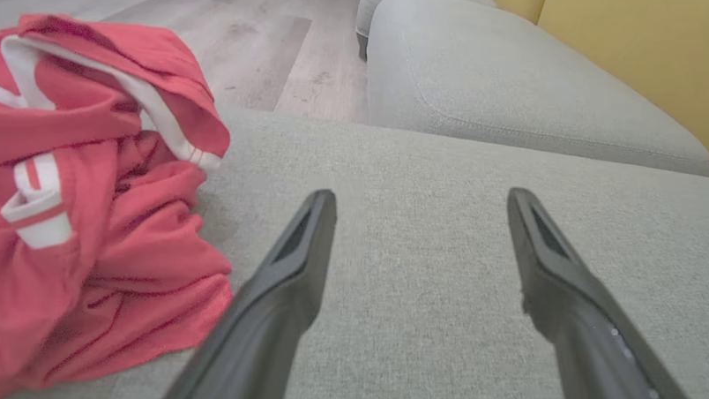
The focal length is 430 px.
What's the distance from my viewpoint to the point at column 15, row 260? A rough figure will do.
18 centimetres

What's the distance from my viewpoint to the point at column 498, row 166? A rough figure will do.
40 centimetres

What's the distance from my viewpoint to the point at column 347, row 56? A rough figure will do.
184 centimetres

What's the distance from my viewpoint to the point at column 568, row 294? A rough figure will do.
7 centimetres

